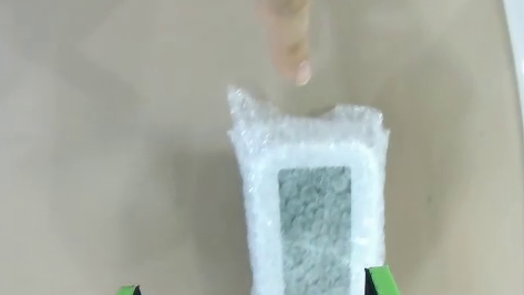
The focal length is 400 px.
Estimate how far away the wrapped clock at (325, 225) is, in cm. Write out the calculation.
Physical size ~ 7.9 cm
Edge pixels: (247, 223), (383, 228)
Size in the image = sqrt((383 - 247)**2 + (228 - 223)**2) = 136 px
Distance from the camera = focal length * physical size / size in the image = 400 * 7.9 / 136 = 23.2 cm
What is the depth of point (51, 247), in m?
0.311
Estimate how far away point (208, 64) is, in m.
0.263
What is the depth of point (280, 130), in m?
0.222
